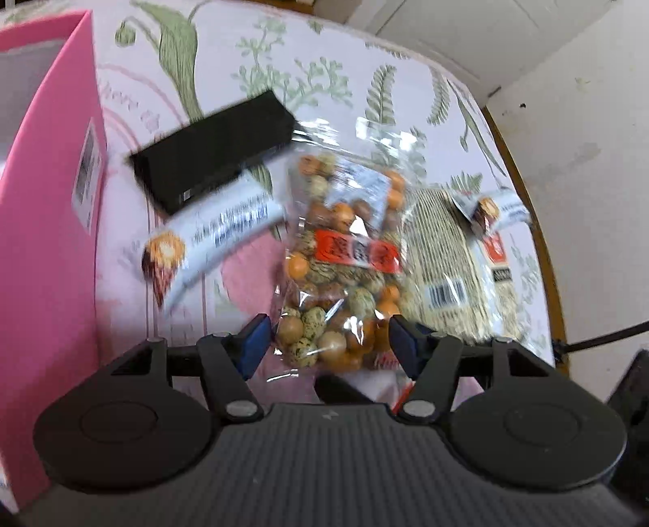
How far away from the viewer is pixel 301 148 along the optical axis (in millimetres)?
220

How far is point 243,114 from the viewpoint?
0.623 feet

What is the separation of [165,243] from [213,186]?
0.165 feet

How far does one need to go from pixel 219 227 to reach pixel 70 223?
7.6 centimetres

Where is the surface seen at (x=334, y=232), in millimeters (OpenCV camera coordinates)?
(4, -10, 172)

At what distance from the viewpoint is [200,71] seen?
205 mm

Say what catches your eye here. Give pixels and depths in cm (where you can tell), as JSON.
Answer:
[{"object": "pink box", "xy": [45, 227]}, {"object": "black flat pack", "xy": [214, 150], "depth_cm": 17.2}, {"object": "white wrapped bar", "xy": [211, 239], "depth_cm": 14.3}]

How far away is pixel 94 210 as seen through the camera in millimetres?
130

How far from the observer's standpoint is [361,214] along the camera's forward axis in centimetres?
18.2

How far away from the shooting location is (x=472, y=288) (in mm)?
204

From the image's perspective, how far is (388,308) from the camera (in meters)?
0.17

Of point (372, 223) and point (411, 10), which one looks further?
point (411, 10)

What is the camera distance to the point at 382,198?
0.19 metres

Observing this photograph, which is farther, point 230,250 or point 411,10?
point 411,10

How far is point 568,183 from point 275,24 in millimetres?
1477

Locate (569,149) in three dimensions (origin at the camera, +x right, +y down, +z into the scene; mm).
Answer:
(1179, -494, 1071)
